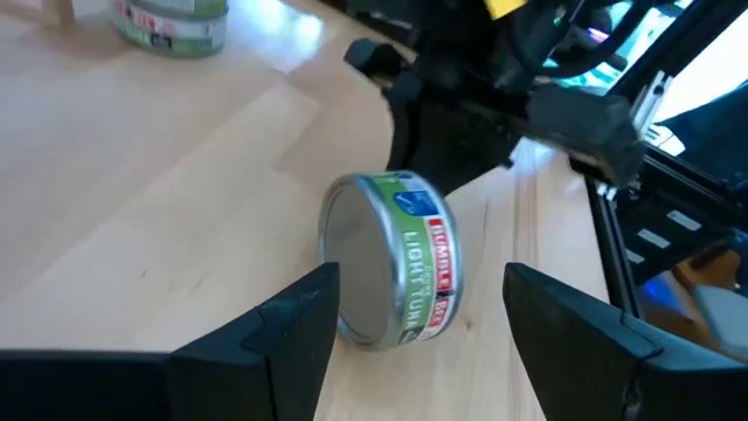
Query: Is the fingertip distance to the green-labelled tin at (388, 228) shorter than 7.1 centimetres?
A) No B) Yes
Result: B
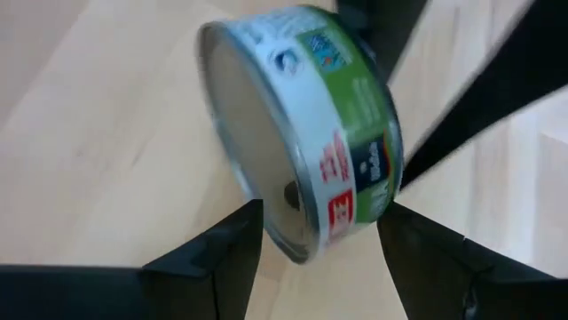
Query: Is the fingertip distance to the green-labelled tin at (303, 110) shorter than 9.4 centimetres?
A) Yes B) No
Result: A
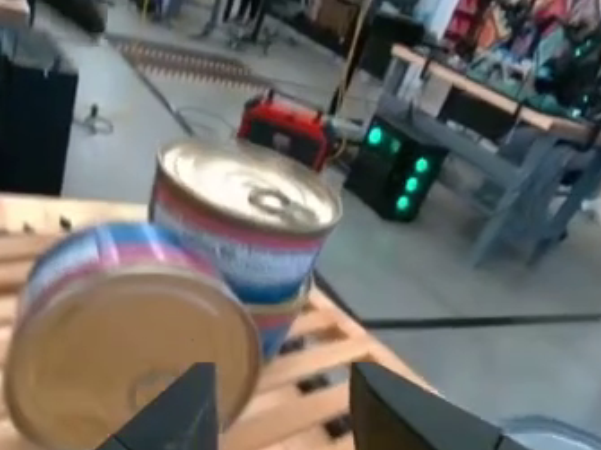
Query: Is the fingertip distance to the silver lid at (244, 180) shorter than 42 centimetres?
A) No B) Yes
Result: B
